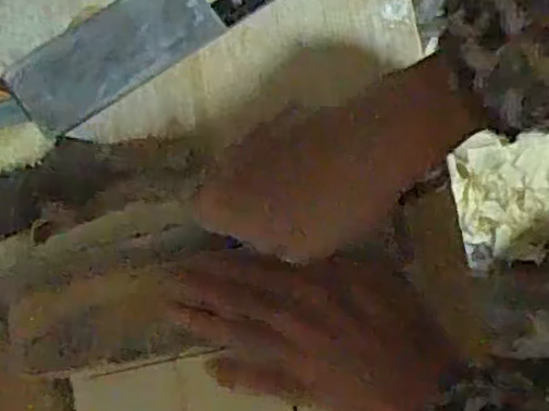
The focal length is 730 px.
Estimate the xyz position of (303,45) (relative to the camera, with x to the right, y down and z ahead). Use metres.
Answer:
(0.024, -0.133, 0.612)

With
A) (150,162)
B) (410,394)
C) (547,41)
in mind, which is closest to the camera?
(547,41)

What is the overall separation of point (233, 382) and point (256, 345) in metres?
0.030

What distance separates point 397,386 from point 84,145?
299 millimetres

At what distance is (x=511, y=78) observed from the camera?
1.095ft

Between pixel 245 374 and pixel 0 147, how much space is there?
26.1 cm

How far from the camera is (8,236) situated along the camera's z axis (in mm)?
572

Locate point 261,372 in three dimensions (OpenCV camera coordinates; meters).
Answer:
(-0.009, 0.115, 0.500)

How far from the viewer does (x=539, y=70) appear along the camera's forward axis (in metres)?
0.329

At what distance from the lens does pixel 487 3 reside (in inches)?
13.25

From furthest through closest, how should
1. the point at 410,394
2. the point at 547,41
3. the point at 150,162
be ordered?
the point at 150,162
the point at 410,394
the point at 547,41

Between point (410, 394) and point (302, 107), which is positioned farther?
point (302, 107)

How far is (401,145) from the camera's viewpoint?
59.5cm

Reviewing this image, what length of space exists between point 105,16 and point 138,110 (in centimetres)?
8.6

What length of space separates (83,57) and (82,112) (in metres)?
0.047

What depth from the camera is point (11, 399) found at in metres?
0.534

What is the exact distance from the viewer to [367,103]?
1.978ft

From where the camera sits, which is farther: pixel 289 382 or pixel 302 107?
pixel 302 107

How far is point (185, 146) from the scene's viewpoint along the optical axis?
58.6 cm

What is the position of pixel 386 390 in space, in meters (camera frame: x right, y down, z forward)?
(0.075, 0.124, 0.490)

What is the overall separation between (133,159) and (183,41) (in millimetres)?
107

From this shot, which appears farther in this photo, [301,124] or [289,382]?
[301,124]

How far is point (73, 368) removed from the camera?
0.507 m
